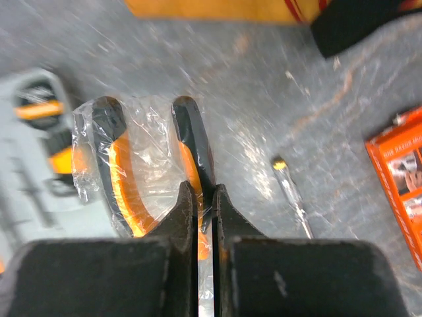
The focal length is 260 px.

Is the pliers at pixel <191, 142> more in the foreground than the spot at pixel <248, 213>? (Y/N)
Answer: Y
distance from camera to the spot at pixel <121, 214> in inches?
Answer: Looks like 5.4 inches.
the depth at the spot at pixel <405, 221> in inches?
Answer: I'd say 10.7 inches.
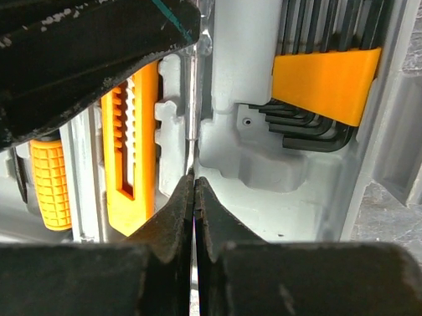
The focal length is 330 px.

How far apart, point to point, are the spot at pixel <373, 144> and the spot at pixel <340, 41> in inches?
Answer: Somewhere around 1.5 inches.
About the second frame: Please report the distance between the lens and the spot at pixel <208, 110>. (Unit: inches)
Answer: Close to 5.5 inches.
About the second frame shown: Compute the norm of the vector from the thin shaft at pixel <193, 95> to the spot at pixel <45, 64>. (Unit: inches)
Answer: It comes to 2.6 inches.
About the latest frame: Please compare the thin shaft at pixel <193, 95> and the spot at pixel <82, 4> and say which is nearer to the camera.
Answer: The spot at pixel <82, 4>.
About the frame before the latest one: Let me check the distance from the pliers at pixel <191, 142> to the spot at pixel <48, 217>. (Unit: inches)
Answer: I get 9.1 inches.
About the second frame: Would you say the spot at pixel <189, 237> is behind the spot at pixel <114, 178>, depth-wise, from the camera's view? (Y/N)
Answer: N
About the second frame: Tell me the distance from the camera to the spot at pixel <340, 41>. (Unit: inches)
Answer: I'd say 4.5 inches.
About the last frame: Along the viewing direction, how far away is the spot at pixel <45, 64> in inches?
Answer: That's 3.1 inches.
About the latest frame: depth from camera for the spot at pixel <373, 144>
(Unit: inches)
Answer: The spot at pixel <373, 144> sits about 4.7 inches away.
